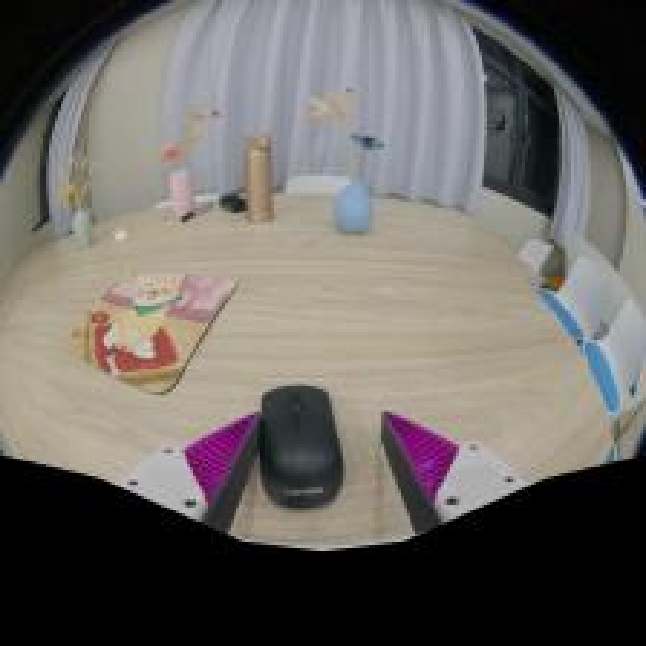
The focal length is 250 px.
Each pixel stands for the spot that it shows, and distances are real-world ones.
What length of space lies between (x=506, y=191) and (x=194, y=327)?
72.97 inches

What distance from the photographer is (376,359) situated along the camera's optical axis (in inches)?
10.39

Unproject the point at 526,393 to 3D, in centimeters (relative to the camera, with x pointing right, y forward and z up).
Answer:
(25.5, 22.7, -9.0)

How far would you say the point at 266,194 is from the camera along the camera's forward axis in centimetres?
51.4

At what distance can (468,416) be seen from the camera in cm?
21.0

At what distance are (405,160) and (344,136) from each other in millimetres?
332

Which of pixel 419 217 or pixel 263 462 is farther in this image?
pixel 419 217

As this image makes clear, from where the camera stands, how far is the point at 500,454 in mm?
174

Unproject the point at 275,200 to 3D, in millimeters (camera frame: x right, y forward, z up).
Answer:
(-151, 721, 383)

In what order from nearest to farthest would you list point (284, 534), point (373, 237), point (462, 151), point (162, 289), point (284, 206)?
point (284, 534)
point (162, 289)
point (373, 237)
point (284, 206)
point (462, 151)

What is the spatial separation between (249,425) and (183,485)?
74 millimetres

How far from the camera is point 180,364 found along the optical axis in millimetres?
232

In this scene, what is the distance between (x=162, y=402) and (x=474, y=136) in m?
1.637

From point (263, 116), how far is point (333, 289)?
100.7cm

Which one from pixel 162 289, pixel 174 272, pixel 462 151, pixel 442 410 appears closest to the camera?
pixel 442 410

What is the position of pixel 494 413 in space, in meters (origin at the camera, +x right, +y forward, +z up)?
(0.184, 0.211, -0.098)

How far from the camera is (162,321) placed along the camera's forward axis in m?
0.280

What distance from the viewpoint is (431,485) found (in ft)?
0.251

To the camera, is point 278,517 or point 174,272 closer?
point 278,517

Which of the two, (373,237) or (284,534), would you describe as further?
(373,237)

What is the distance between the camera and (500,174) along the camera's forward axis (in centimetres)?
117.2

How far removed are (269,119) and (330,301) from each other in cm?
101.9

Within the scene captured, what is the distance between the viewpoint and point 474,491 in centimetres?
6.1
